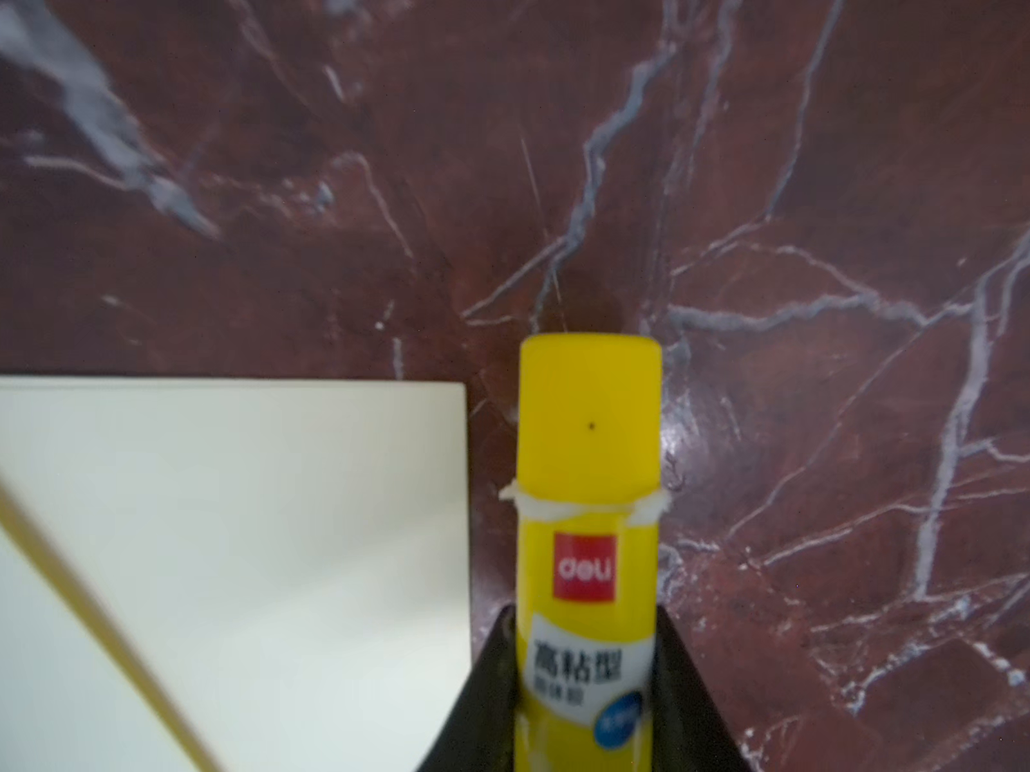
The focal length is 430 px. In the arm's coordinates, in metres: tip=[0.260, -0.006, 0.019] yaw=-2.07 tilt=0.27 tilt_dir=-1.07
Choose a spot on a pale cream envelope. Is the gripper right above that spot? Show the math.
Pale cream envelope: at (239, 534)
Spot straight below the gripper: (582, 626)
Offset right in the picture ≈ -0.072 m
Offset up in the picture ≈ 0.020 m
Picture right, in the arm's axes = (cos(yaw), sin(yaw)) = (cos(-2.07), sin(-2.07)) = (-0.479, -0.878)
Picture up, in the arm's axes = (-sin(yaw), cos(yaw)) = (0.878, -0.479)
Move = offset right × picture right + offset up × picture up = -0.072 × (-0.479, -0.878) + 0.020 × (0.878, -0.479) = (0.052, 0.054) m
Target = tip + move = (0.260, -0.006) + (0.052, 0.054) = (0.312, 0.048) m
Distance to move = √(0.052² + 0.054²) = 0.075 m
Lined up (within 0.02 m)? 0.075 ≥ 0.02, so no
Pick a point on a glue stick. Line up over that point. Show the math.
Glue stick: at (587, 508)
Spot straight below the gripper: (582, 626)
Offset right in the picture ≈ -0.003 m
Offset up in the picture ≈ 0.037 m
Picture right, in the arm's axes = (cos(yaw), sin(yaw)) = (cos(-2.07), sin(-2.07)) = (-0.479, -0.878)
Picture up, in the arm's axes = (-sin(yaw), cos(yaw)) = (0.878, -0.479)
Move = offset right × picture right + offset up × picture up = -0.003 × (-0.479, -0.878) + 0.037 × (0.878, -0.479) = (0.034, -0.015) m
Target = tip + move = (0.260, -0.006) + (0.034, -0.015) = (0.294, -0.021) m
Distance to move = √(0.034² + (-0.015)²) = 0.037 m
Lined up already (within 0.02 m)? 0.037 ≥ 0.02, so no
